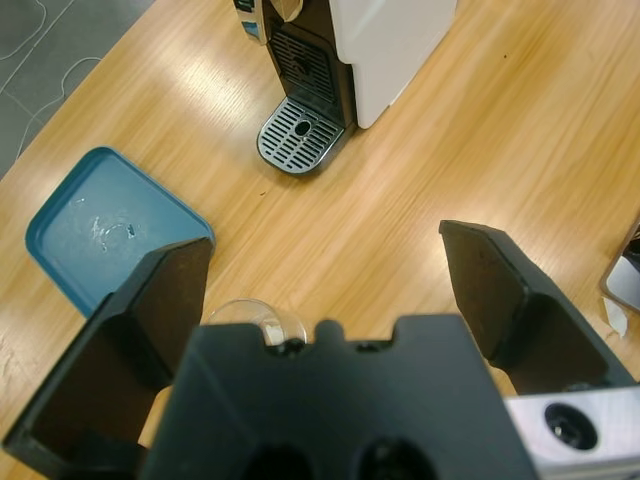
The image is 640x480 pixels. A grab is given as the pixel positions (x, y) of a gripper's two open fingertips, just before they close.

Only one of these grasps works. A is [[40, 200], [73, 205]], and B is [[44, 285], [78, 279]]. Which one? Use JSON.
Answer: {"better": "A", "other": "slips"}

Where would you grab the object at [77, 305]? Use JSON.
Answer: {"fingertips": [[128, 191], [163, 161]]}

